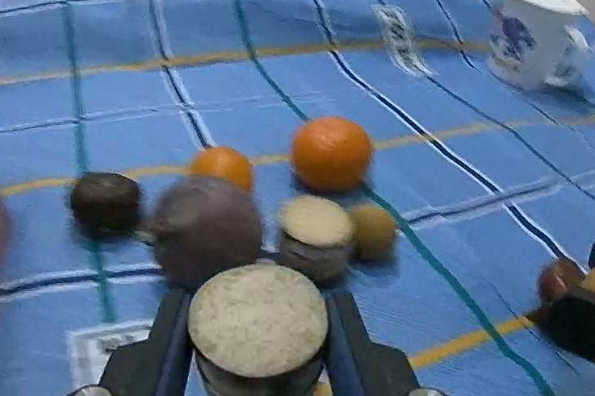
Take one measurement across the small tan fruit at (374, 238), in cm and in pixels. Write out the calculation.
Actual size ≈ 2.9 cm
Endpoints: (370, 203), (378, 263)
Size in pixels = sqrt((378 - 370)^2 + (263 - 203)^2) = 61 px
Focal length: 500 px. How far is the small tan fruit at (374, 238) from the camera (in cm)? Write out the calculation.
Distance from the camera = focal length * actual size / size in pixels = 500 * 2.9 / 61 = 23.8 cm
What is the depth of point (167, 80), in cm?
39.5
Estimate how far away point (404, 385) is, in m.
0.085
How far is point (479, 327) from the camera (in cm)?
19.7
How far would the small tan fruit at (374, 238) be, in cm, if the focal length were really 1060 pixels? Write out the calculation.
Distance from the camera = focal length * actual size / size in pixels = 1060 * 2.9 / 61 = 50.4 cm
